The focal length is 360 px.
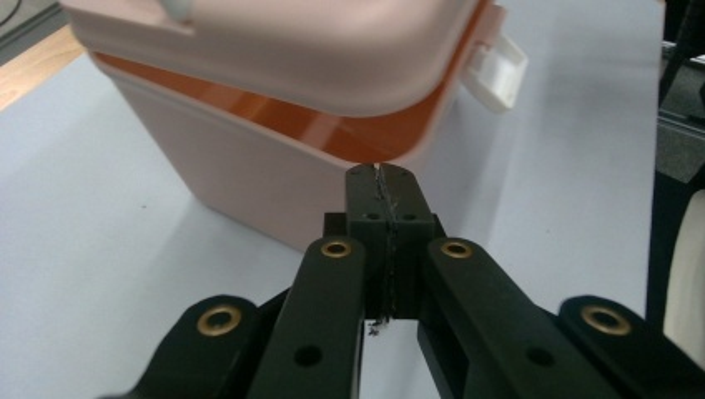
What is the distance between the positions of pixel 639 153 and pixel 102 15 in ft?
1.227

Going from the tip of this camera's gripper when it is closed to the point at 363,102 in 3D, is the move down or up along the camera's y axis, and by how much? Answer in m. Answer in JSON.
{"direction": "up", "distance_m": 0.023}

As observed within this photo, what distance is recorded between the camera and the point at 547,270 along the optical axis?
0.245 metres

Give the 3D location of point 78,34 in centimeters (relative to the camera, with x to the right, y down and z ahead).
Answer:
(-10.6, -6.4, 13.9)

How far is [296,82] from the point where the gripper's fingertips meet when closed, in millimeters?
37

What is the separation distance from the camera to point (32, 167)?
10.72 inches

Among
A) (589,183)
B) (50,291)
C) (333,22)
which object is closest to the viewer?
(333,22)

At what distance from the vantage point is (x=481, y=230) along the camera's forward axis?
0.846 feet

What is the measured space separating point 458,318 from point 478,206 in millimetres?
221

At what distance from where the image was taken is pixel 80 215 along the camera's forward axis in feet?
0.827

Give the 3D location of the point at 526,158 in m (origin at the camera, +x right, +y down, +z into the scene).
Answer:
(0.141, -0.033, 0.293)

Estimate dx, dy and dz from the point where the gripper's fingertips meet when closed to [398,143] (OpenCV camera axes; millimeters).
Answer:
(32, -40, 180)

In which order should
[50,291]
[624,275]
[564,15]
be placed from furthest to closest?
1. [564,15]
2. [624,275]
3. [50,291]

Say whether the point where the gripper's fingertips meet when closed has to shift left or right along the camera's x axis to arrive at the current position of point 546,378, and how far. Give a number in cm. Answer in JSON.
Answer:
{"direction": "right", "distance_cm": 2.0}

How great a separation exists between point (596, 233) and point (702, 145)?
1.171m

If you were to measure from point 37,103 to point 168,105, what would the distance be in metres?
0.241

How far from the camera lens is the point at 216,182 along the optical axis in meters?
0.207

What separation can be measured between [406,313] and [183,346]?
0.163ft

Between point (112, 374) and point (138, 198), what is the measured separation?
117 mm

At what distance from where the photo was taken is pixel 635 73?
0.354 meters

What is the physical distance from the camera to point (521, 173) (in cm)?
28.5

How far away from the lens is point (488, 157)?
0.292 meters

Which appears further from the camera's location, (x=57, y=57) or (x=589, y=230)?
(x=57, y=57)

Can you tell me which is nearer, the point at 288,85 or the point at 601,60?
the point at 288,85

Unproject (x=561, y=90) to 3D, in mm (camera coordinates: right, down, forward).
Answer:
(196, -103, 337)

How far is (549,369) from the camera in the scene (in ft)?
0.156

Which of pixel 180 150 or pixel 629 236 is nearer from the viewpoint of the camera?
pixel 180 150
